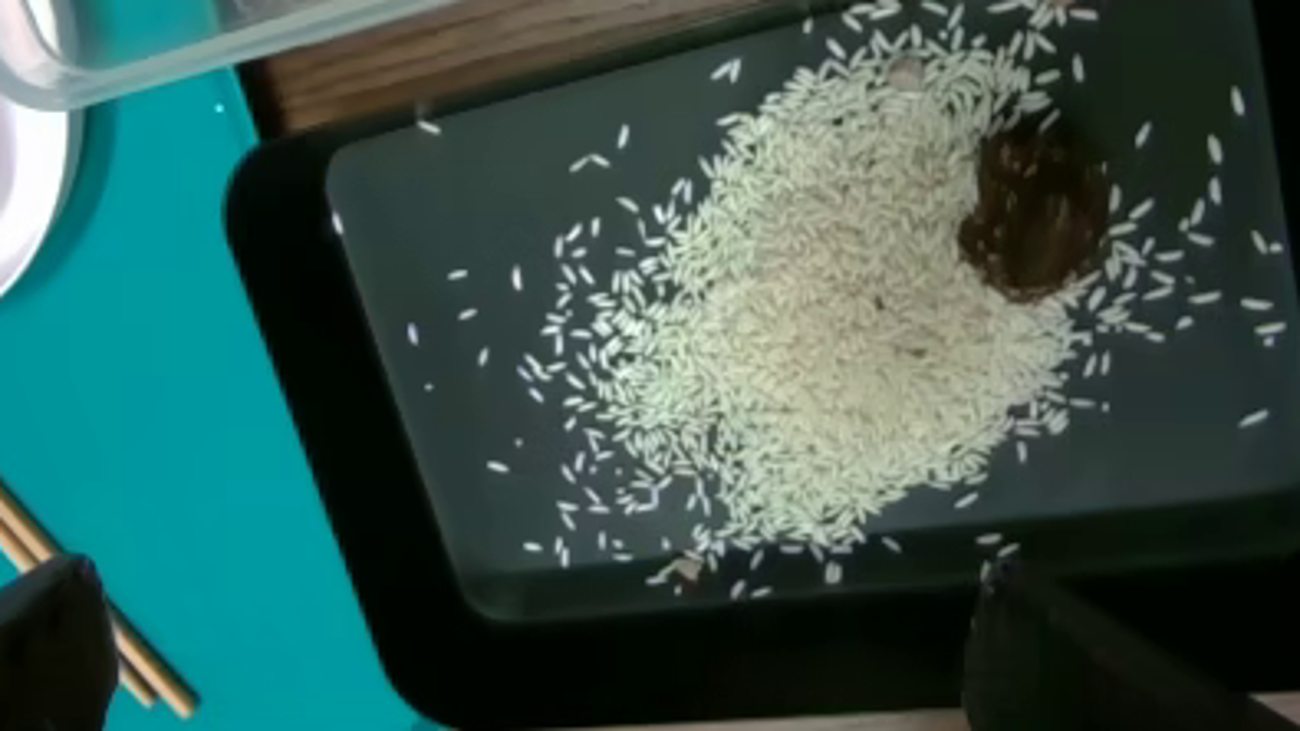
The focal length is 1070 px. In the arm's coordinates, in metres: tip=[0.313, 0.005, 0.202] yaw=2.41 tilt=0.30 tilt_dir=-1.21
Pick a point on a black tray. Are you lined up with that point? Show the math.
Black tray: at (1255, 541)
Spot straight below the gripper: (740, 141)
Error right in the picture ~ 0.141 m
Error up in the picture ~ -0.098 m
Picture right, in the arm's axes = (cos(yaw), sin(yaw)) = (cos(2.41), sin(2.41)) = (-0.744, 0.668)
Picture up, in the arm's axes = (-sin(yaw), cos(yaw)) = (-0.668, -0.744)
Move = error right * picture right + error up * picture up = 0.141 * (-0.744, 0.668) + (-0.098) * (-0.668, -0.744) = (-0.039, 0.167) m
New position = tip + move = (0.313, 0.005) + (-0.039, 0.167) = (0.274, 0.172) m
Length of the move = sqrt((-0.039)**2 + 0.167**2) = 0.171 m
Lined up (within 0.02 m)? 0.171 >= 0.02, so no
